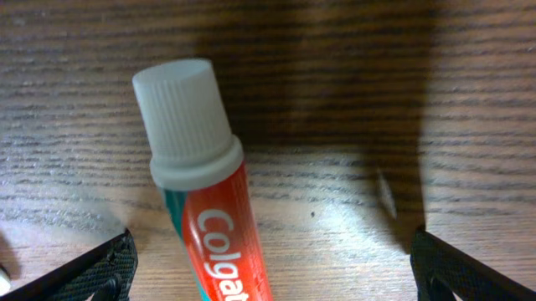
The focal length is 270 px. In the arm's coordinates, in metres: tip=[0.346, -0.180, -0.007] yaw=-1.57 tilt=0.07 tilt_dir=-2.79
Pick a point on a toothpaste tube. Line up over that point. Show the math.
Toothpaste tube: pixel (198, 171)
Spot straight below the gripper: (265, 249)
Error right in the picture ~ -0.015 m
Error up in the picture ~ 0.044 m
Picture right, in the arm's axes = (cos(yaw), sin(yaw)) = (cos(-1.57), sin(-1.57)) = (0.001, -1.000)
Picture up, in the arm's axes = (-sin(yaw), cos(yaw)) = (1.000, 0.001)
Move = error right * picture right + error up * picture up = -0.015 * (0.001, -1.000) + 0.044 * (1.000, 0.001) = (0.044, 0.015) m
Target = tip + move = (0.346, -0.180) + (0.044, 0.015) = (0.390, -0.165) m
Length of the move = sqrt(0.044**2 + 0.015**2) = 0.046 m
Lined up before the move (within 0.02 m)? 0.046 >= 0.02, so no
